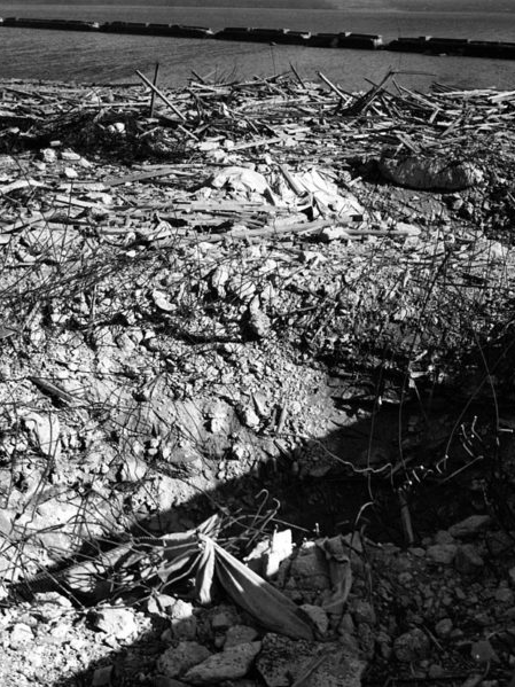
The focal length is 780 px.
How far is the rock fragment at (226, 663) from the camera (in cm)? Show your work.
Edges: (183, 680), (261, 646)
Actual size ≈ 30.3 cm
Apparent size = sqrt((261 - 183)^2 + (680 - 646)^2) = 85 px
Distance from the camera = focal length * actual size / apparent size = 780 * 30.3 / 85 = 278.0 cm
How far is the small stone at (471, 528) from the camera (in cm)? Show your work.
Edges: (451, 536), (489, 516)
Actual size ≈ 20.1 cm
Apparent size = sqrt((489 - 451)^2 + (536 - 516)^2) = 43 px
Distance from the camera = focal length * actual size / apparent size = 780 * 20.1 / 43 = 364.6 cm
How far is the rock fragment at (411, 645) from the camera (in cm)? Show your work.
Edges: (393, 645), (430, 645)
Actual size ≈ 13.9 cm
Apparent size = 430 - 393 = 37 px
Distance from the camera = focal length * actual size / apparent size = 780 * 13.9 / 37 = 293.0 cm
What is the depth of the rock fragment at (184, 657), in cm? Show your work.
Edges: (160, 673), (200, 644)
Actual size ≈ 18.3 cm
Apparent size = sqrt((200 - 160)^2 + (673 - 644)^2) = 49 px
Distance from the camera = focal length * actual size / apparent size = 780 * 18.3 / 49 = 291.3 cm
